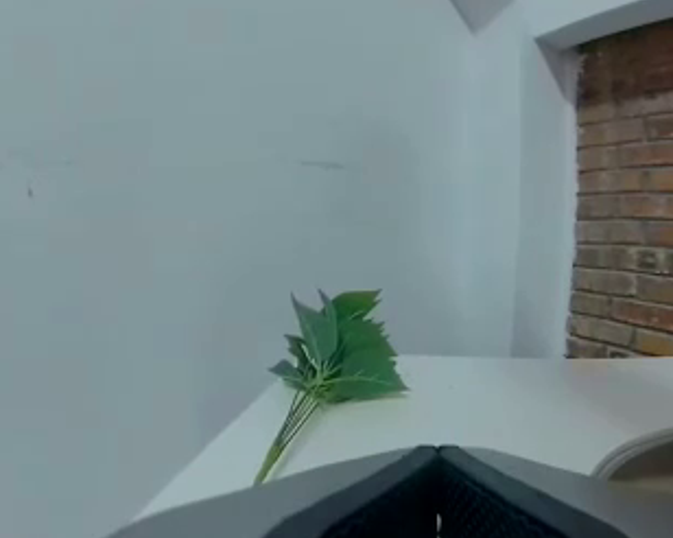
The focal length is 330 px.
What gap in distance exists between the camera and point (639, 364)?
0.343 m

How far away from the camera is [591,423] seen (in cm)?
24.1

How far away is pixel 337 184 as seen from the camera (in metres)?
0.615

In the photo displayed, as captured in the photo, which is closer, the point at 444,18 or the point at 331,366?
the point at 331,366

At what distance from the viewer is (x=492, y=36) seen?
634 millimetres

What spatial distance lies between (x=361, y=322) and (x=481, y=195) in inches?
19.44

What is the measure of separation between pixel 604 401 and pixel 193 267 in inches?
23.90

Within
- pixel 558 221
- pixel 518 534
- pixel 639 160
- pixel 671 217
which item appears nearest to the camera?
pixel 518 534

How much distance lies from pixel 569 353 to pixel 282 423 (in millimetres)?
734

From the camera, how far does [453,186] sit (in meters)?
0.710

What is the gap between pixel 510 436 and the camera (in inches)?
9.94

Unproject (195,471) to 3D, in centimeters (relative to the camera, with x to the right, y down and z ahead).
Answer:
(-12.5, 16.3, 25.2)

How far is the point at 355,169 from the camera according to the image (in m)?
0.625

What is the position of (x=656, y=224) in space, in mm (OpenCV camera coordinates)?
(643, -106, 470)

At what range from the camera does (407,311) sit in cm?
69.1

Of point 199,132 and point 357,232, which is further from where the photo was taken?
point 357,232

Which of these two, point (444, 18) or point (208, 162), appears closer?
point (208, 162)

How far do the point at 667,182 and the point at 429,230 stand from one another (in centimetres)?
52.9

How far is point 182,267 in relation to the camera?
0.532 m

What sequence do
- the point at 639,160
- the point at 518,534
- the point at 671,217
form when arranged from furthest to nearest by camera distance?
1. the point at 639,160
2. the point at 671,217
3. the point at 518,534

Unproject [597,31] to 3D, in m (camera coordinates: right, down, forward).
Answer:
(0.523, -0.543, 0.484)

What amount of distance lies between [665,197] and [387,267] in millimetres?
609

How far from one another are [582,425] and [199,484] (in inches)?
13.66
